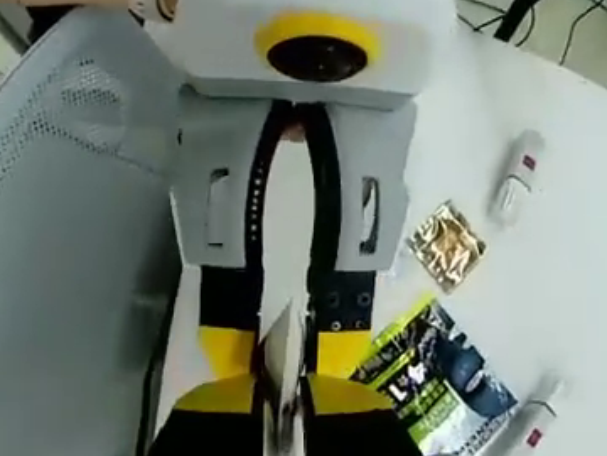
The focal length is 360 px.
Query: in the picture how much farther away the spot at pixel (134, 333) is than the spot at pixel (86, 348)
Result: 2.7 inches.
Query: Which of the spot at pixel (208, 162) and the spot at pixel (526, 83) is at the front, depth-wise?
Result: It's the spot at pixel (208, 162).
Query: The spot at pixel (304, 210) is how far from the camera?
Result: 12.0 inches or so.
